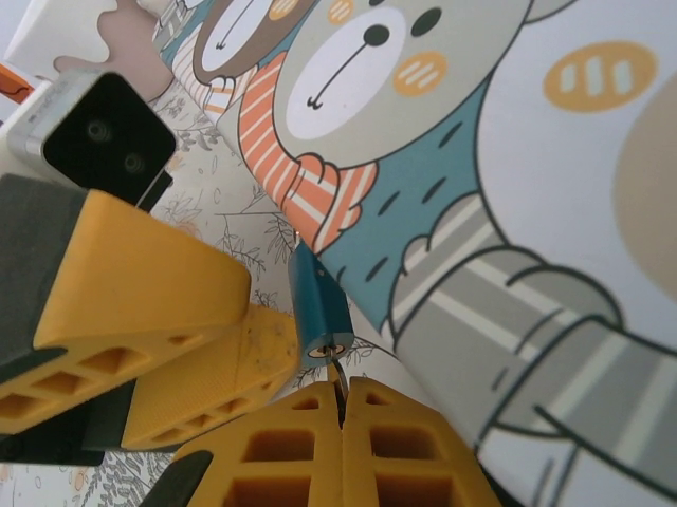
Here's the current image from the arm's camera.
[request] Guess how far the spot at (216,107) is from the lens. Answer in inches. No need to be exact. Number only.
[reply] 3
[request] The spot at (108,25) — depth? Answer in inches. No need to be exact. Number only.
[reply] 11
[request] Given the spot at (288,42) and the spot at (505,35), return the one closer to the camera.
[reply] spot at (505,35)
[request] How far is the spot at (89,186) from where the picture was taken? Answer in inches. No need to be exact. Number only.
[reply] 6
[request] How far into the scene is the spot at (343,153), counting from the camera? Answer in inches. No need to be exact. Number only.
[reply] 2
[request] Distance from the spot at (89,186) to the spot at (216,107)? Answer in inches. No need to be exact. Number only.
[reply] 3
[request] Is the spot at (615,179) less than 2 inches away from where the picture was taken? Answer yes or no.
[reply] Yes
